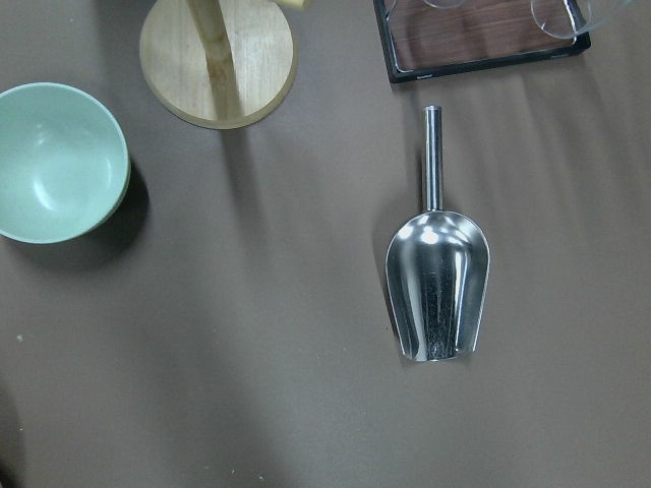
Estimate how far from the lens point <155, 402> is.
0.434 meters
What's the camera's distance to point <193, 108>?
0.445 meters
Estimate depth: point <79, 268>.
0.436 meters
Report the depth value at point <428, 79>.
0.479 meters
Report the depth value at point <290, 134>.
0.463 meters
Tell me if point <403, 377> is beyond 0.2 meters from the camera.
yep
